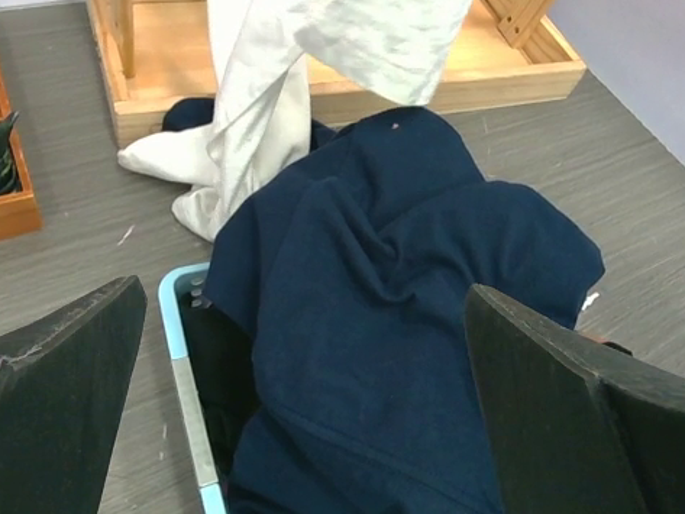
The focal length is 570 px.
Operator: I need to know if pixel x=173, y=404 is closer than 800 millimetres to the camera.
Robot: yes
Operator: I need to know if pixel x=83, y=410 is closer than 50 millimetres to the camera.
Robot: no
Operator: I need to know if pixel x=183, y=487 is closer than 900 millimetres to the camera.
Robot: yes
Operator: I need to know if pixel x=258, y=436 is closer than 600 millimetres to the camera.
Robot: yes
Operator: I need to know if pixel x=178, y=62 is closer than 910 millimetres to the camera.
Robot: yes
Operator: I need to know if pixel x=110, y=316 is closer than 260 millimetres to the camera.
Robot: yes
